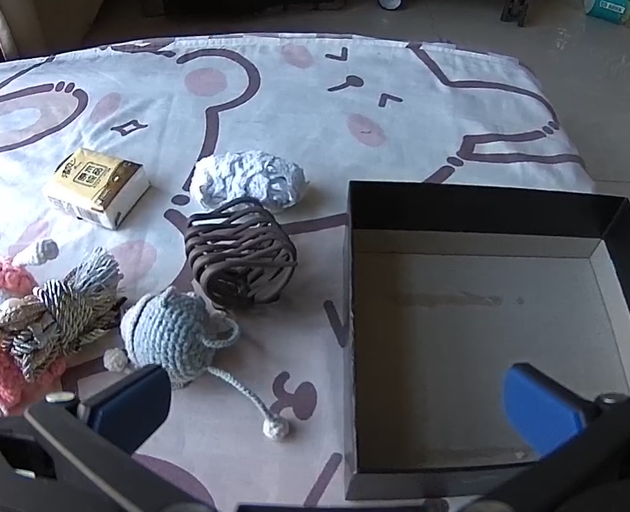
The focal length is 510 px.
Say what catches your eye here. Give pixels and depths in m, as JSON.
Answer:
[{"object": "black box", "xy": [497, 211], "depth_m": 0.323}]

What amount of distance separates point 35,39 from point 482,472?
728 mm

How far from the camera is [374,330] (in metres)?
0.32

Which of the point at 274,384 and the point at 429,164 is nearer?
the point at 274,384

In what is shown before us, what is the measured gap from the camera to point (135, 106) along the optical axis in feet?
1.56

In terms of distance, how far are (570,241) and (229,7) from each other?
807 millimetres

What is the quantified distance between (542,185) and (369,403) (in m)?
0.25

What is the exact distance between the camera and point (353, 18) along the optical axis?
92.9 centimetres

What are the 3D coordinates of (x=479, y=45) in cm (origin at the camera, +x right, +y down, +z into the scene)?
(30.9, -39.9, 88.4)

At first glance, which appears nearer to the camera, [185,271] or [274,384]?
[274,384]

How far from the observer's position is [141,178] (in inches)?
15.24

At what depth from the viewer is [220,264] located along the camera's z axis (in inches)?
11.74

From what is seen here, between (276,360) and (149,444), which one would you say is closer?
(149,444)

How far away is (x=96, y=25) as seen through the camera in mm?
928

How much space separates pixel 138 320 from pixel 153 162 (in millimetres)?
184

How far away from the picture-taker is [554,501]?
0.185 feet

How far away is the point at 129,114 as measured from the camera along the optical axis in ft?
1.53

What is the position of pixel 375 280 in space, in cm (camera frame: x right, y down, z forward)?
(4.1, 1.7, 34.5)
